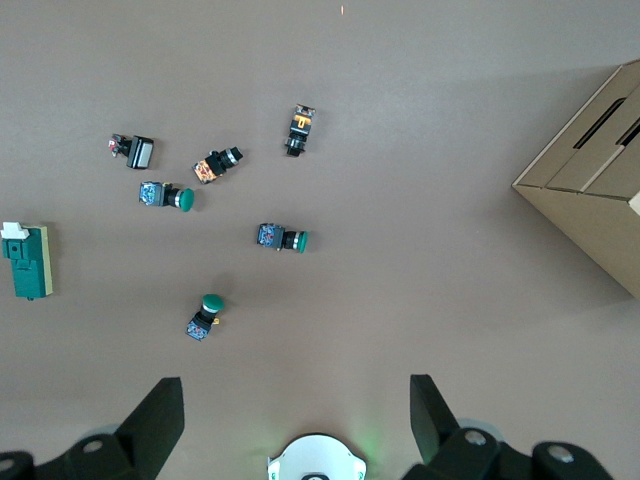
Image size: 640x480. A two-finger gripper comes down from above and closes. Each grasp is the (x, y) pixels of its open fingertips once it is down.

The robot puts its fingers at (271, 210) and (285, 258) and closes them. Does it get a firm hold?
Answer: Yes

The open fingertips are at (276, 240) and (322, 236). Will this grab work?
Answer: No

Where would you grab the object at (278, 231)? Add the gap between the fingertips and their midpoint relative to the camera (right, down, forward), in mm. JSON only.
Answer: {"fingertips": [[279, 252], [286, 220]], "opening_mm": 56, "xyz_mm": [-65, -8, 646]}

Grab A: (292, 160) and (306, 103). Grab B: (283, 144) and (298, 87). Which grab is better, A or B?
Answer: A

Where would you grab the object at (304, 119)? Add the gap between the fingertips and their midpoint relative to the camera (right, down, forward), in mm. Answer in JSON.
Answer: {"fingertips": [[285, 128], [315, 137]], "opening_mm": 49, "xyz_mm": [-35, -171, 609]}

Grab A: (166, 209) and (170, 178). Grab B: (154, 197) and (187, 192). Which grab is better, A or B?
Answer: A

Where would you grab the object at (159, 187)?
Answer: [[169, 210], [172, 178]]

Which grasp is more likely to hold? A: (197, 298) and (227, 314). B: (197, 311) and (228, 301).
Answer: A

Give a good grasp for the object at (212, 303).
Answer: [[181, 323], [227, 315]]

